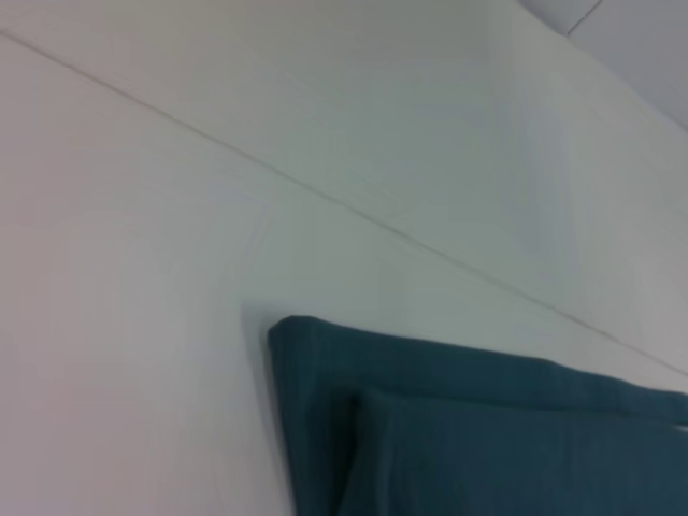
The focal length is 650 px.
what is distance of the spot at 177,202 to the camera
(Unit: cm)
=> 27.1 centimetres, roughly.
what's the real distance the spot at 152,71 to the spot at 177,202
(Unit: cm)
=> roughly 8.0 centimetres
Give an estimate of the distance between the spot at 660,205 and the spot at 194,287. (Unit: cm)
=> 58.6 centimetres
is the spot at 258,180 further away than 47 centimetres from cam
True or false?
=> false
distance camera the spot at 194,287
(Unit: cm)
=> Roughly 24.9 centimetres.
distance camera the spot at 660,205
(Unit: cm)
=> Around 68.3 centimetres.
